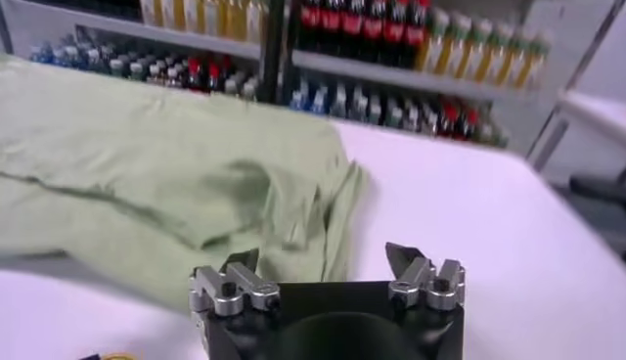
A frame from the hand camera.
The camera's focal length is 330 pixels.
Report the depth value at the point at (328, 220). The point at (328, 220) sits about 0.297 m away.
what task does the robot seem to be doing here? It looks like it's handling or folding a piece of green fabric.
Which one is closer up, the spot at (592, 53) or the spot at (69, 89)? Should be the spot at (69, 89).
I'd like to know the distance between the point at (328, 220) and the spot at (174, 57). About 1.329 m.
The spot at (362, 87) or the spot at (349, 219), farther from camera? I think the spot at (362, 87).
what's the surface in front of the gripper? a white tabletop
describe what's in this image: A black gripper with metal linkages faces a rumpled light green cloth on a white table, with shelves of bottled drinks behind it.
